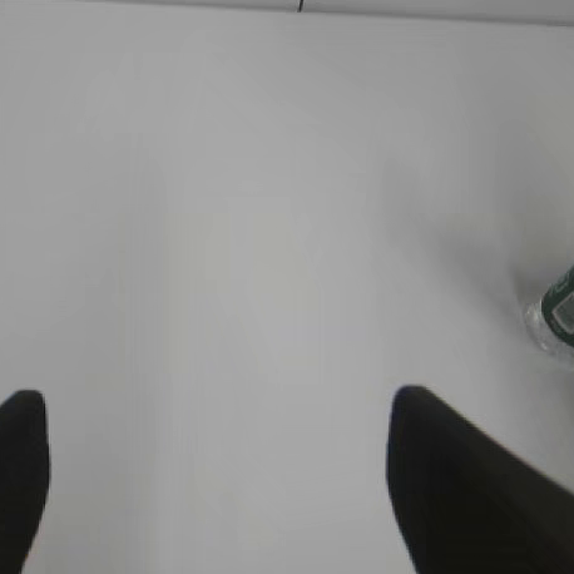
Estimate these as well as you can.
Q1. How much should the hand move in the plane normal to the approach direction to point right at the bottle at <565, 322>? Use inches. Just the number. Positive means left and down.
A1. -10, 5

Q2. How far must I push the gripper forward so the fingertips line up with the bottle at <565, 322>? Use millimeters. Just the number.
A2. 318

